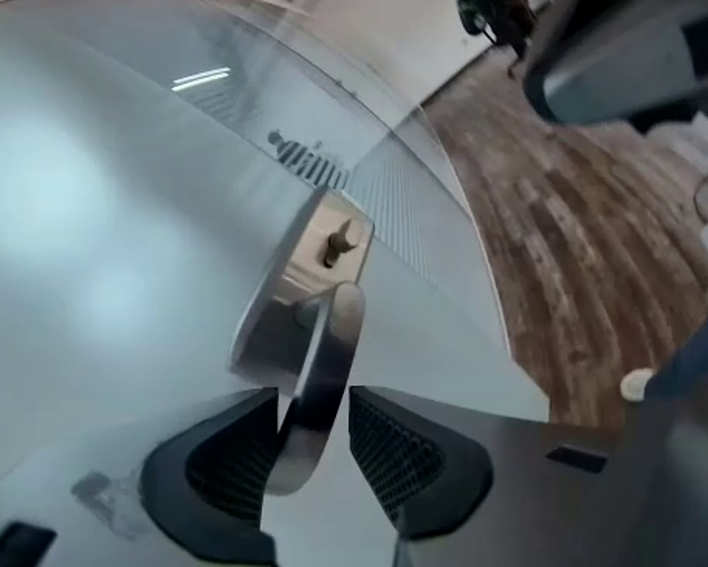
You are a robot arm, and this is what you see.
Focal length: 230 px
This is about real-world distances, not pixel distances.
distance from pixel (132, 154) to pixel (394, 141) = 3.8 ft
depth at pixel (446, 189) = 4.1 ft
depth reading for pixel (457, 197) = 4.4 ft
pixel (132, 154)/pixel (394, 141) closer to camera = Pixel (132, 154)
